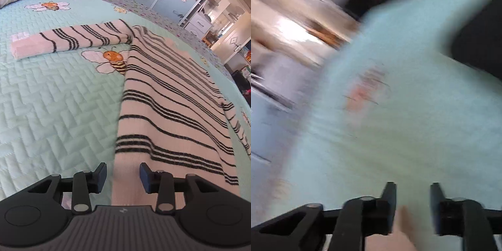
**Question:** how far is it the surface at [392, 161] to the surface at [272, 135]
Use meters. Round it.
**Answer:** about 2.3 metres

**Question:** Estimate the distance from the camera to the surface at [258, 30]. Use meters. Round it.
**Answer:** about 2.8 metres

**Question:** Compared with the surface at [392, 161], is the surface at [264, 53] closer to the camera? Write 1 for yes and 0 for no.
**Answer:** 0

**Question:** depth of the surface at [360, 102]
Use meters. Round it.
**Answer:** about 0.5 metres

